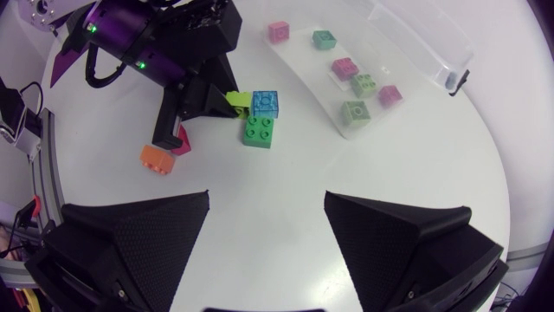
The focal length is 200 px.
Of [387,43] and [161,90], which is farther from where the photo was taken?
[161,90]

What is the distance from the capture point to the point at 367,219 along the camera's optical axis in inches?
2.51

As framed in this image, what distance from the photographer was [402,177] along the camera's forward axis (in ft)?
0.769

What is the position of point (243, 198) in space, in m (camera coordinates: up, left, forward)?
(-0.059, 0.029, 0.217)

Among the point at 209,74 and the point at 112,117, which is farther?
the point at 112,117

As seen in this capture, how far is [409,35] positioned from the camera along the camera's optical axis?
83mm

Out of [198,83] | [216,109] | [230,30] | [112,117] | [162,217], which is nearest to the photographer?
[162,217]

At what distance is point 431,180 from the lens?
0.767ft

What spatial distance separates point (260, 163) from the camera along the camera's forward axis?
0.233 m

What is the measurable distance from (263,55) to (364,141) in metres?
0.206

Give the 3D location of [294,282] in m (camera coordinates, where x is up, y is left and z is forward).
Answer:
(-0.155, -0.029, 0.182)

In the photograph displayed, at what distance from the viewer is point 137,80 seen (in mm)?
274

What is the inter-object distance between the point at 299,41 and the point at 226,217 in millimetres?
229

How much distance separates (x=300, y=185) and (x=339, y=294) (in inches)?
5.85

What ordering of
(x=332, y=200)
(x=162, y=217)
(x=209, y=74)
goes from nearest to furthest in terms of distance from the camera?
(x=162, y=217) → (x=332, y=200) → (x=209, y=74)

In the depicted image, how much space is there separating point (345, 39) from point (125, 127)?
0.308 m

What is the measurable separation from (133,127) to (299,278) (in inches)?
11.78

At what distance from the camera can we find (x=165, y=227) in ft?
0.201

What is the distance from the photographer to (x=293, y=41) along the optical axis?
235 mm

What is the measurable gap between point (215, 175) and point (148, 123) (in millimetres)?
132

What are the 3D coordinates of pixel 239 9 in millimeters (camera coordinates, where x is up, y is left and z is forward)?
(304, 66, 358)

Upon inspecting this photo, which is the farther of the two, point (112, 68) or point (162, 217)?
point (112, 68)

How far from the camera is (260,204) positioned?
215mm
